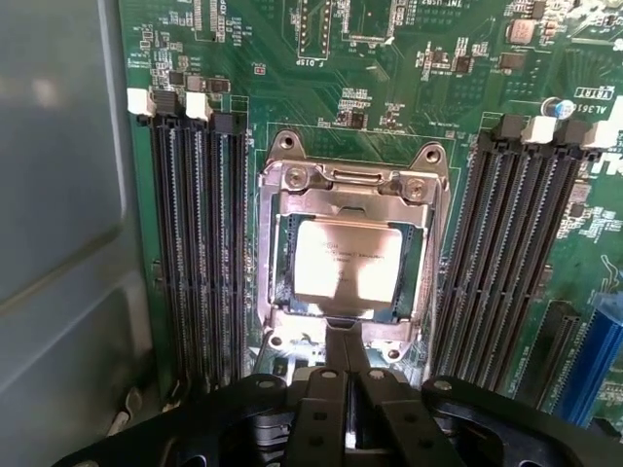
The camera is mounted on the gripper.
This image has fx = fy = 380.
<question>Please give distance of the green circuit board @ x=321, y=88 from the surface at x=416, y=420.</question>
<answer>112 millimetres</answer>
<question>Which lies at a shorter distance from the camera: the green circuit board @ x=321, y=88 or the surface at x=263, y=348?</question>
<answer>the green circuit board @ x=321, y=88</answer>
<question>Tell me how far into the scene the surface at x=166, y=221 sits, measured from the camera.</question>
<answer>161 millimetres</answer>
